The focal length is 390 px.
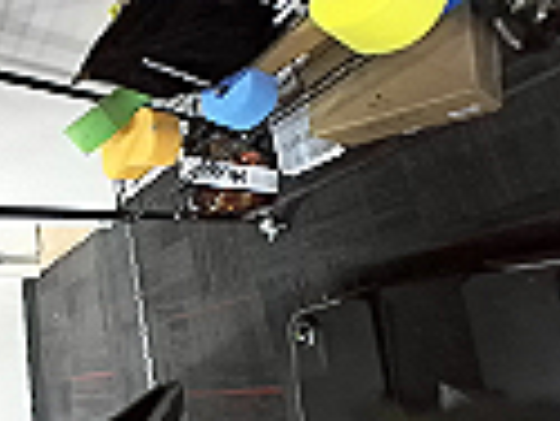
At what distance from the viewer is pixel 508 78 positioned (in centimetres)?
89.5

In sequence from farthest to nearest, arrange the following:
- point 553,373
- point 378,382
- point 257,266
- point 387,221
point 257,266
point 387,221
point 378,382
point 553,373

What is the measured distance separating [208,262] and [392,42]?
119.3 centimetres

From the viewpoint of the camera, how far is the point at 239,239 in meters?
1.36

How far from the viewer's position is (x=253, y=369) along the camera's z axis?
1.30 meters

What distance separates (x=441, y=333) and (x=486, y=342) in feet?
0.30

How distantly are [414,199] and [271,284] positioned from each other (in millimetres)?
522

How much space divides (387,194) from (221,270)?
2.229 feet

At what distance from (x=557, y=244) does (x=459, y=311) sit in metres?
0.24

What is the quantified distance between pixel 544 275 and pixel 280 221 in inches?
28.47

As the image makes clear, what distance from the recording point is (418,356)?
0.79 meters

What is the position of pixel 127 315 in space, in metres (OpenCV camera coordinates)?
(-0.717, 0.496, 1.777)

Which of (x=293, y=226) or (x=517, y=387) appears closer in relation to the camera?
(x=517, y=387)

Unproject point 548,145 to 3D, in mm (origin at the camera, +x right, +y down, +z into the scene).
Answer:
(517, -126, 804)

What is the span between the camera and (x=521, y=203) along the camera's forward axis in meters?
0.83

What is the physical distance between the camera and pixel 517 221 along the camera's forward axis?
0.84 meters

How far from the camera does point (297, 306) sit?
3.882 ft

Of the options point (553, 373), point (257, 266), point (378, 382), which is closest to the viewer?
point (553, 373)

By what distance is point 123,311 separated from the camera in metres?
1.80

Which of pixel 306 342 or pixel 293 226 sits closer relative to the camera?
pixel 306 342

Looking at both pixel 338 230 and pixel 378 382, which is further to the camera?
pixel 338 230

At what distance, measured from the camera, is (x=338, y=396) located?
2.839ft

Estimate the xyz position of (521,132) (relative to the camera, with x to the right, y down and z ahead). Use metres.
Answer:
(0.486, -0.158, 0.836)
